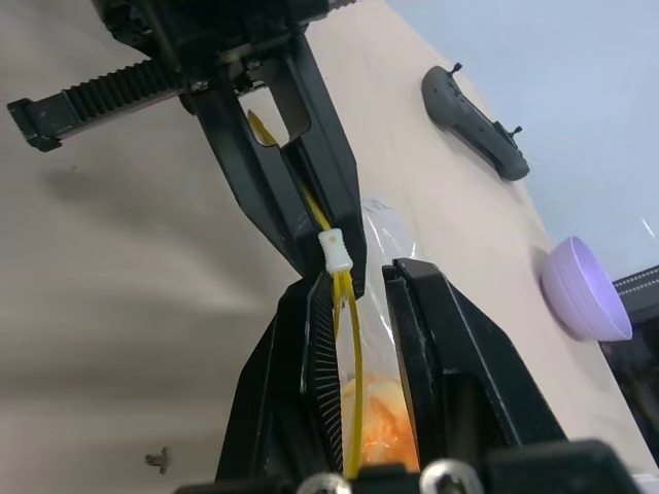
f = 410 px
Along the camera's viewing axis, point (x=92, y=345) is 132 mm out.
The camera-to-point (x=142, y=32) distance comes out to 108 mm.
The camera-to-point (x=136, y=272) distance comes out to 151 mm.
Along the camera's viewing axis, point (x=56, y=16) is 168 mm out.
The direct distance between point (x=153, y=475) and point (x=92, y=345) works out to 46 mm.
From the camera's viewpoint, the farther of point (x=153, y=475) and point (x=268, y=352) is point (x=153, y=475).
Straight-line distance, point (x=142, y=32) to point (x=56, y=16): 96 mm.
